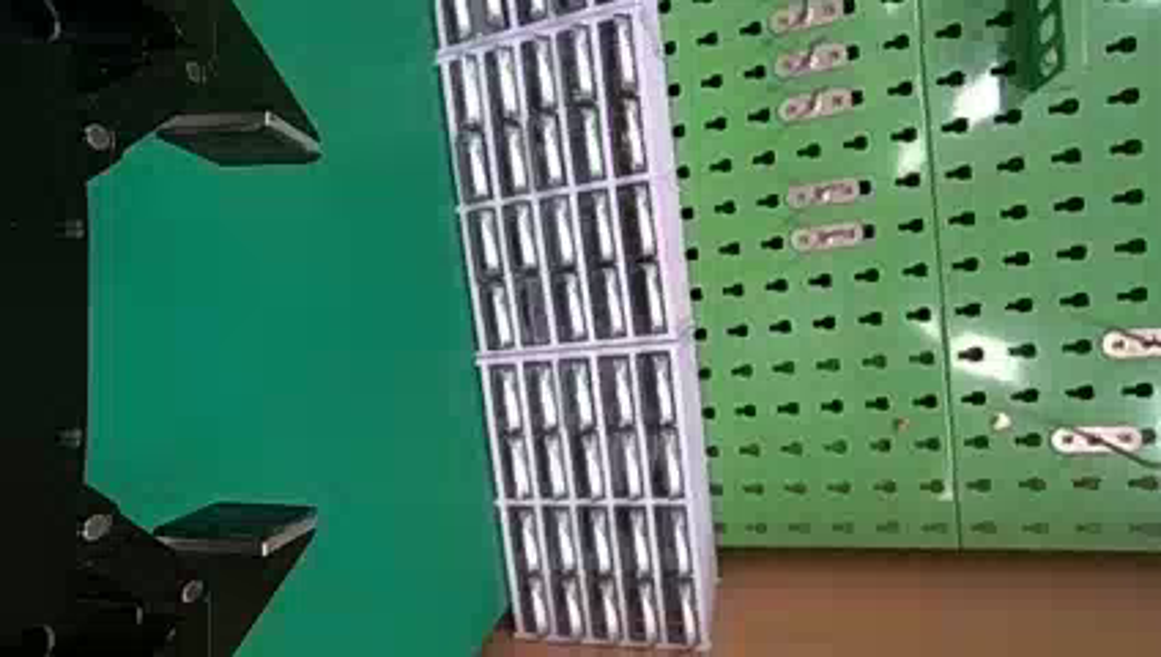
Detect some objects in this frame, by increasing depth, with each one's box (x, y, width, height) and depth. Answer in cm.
green pegboard: [90, 0, 417, 657], 41.3 cm
white drawer storage cabinet: [435, 0, 282, 649], 60.0 cm
green pegboard: [923, 0, 238, 550], 61.3 cm
green pegboard: [665, 0, 293, 548], 68.2 cm

